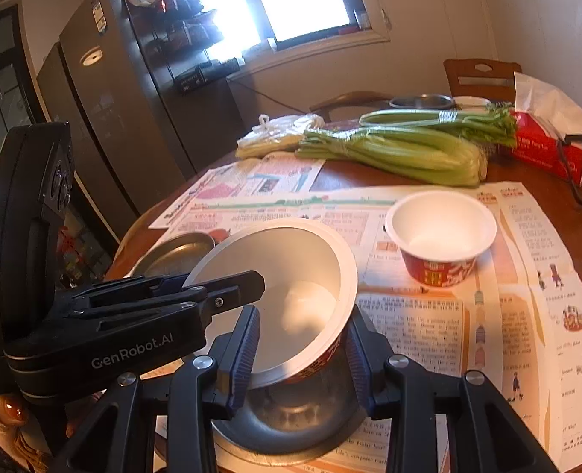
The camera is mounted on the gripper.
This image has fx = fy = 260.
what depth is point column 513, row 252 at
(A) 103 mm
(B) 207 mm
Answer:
B
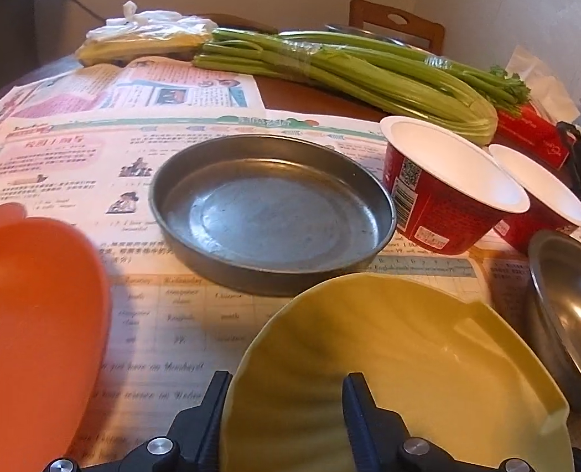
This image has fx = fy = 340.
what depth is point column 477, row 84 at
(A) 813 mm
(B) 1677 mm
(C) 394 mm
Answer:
C
